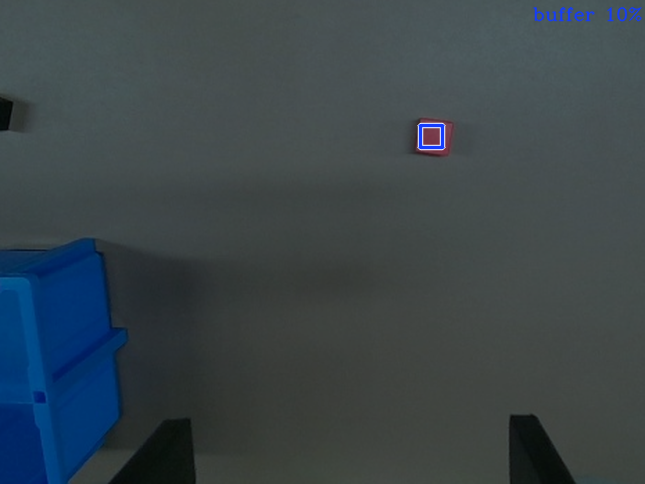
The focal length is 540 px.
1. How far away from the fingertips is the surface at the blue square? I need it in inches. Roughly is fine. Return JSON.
{"value_in": 17}
